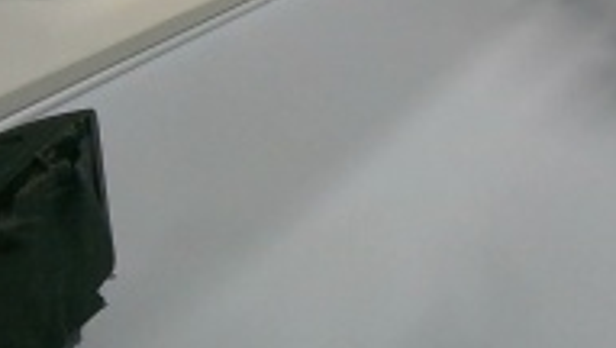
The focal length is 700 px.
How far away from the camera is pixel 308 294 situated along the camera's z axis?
21.1cm

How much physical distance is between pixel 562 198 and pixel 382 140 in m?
0.07

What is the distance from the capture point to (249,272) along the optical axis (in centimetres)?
21.3

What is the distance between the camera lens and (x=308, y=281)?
0.21 m

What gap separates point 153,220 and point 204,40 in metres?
0.10

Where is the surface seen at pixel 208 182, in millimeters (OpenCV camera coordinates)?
(-32, 2, 235)

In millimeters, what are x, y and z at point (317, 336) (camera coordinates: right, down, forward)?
(3, 45, 202)

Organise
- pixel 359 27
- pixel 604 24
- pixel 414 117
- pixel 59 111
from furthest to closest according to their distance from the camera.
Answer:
pixel 604 24 > pixel 359 27 > pixel 414 117 > pixel 59 111

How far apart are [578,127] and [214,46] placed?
0.16 metres

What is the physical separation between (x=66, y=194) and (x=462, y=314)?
0.533 ft

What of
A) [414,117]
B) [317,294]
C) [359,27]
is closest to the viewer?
[317,294]

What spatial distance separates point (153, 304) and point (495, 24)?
8.87 inches

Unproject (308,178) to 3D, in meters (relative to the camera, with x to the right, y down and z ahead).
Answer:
(0.001, 0.001, 0.244)

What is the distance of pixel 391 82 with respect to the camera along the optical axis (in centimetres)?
29.2

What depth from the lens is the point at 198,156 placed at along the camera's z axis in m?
0.24

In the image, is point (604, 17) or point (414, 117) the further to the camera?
point (604, 17)

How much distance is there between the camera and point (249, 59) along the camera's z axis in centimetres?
28.5

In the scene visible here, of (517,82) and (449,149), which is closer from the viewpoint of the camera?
(449,149)

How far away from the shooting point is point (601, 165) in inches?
10.94

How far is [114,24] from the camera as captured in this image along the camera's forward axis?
260 millimetres

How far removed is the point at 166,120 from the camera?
0.825 ft

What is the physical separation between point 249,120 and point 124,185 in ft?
0.17

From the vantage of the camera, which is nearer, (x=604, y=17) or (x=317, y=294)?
(x=317, y=294)
